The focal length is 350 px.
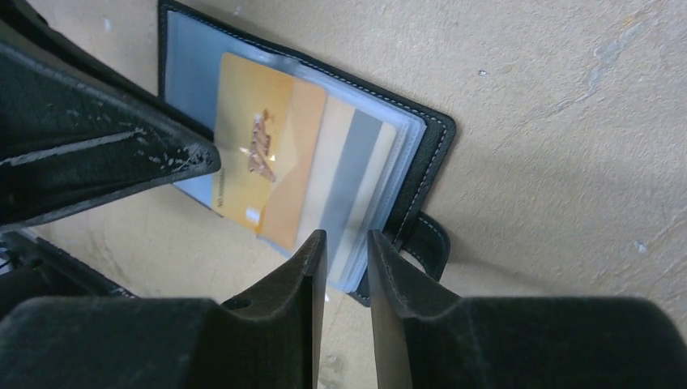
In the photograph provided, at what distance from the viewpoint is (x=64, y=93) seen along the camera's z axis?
12.3 centimetres

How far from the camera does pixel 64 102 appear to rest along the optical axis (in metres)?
0.124

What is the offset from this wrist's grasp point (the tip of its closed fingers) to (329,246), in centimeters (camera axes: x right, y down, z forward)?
(-0.8, 0.7, 1.9)

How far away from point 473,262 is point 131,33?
0.745ft

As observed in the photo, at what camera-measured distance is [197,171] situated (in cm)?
15.5

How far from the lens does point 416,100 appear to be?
138mm

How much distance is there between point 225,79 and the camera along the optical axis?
6.26 inches

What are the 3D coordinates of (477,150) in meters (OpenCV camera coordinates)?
(0.048, -0.019, 0.133)

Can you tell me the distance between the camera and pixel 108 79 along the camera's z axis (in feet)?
0.486

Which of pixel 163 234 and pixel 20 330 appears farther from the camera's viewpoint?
pixel 163 234

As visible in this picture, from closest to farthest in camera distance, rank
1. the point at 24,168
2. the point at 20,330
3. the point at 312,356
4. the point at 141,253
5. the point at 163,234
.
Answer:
the point at 20,330
the point at 312,356
the point at 24,168
the point at 163,234
the point at 141,253

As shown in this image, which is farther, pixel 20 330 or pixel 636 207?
pixel 636 207

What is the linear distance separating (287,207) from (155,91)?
119 millimetres

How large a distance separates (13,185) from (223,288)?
0.141 m

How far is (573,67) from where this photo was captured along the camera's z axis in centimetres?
11.0

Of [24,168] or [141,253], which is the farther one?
[141,253]

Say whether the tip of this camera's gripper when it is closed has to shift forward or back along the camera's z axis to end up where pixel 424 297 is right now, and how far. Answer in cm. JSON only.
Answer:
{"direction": "back", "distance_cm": 7.1}

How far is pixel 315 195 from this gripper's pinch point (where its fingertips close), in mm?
25

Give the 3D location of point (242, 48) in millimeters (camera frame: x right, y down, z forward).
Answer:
(-47, -67, 154)

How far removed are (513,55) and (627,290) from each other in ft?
0.302

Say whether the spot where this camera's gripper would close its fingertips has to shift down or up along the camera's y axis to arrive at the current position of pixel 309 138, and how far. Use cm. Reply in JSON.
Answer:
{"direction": "up", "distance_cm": 4.2}

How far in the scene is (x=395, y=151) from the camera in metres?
0.141

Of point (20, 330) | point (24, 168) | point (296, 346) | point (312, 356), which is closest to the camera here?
point (20, 330)

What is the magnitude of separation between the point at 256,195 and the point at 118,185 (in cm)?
5.9

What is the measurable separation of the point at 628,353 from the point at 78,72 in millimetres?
164

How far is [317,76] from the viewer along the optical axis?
145 mm

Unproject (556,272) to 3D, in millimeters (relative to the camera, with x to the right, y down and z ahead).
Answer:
(79, 28, 133)
